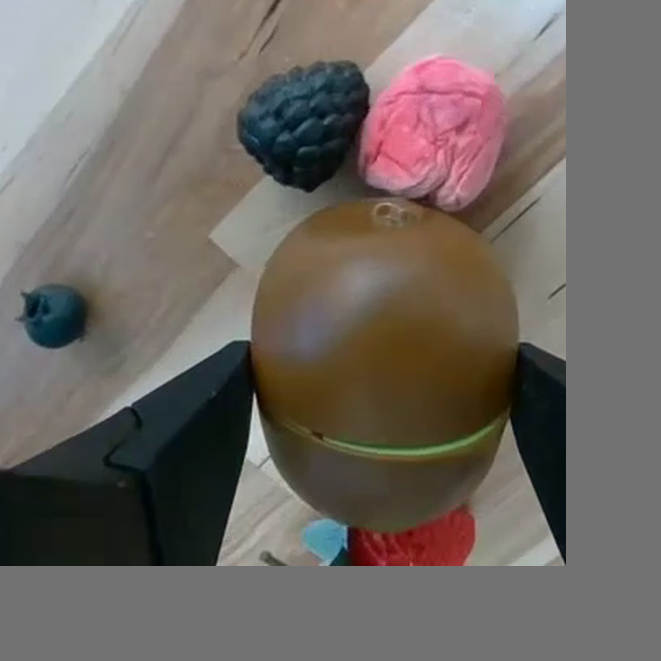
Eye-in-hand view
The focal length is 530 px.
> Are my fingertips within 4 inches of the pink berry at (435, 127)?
yep
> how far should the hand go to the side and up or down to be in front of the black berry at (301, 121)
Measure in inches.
0.7 inches to the left, 1.9 inches up
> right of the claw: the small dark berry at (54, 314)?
nope
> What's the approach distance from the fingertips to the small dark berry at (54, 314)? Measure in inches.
0.7 inches
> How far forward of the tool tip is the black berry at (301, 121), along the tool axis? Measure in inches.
0.3 inches
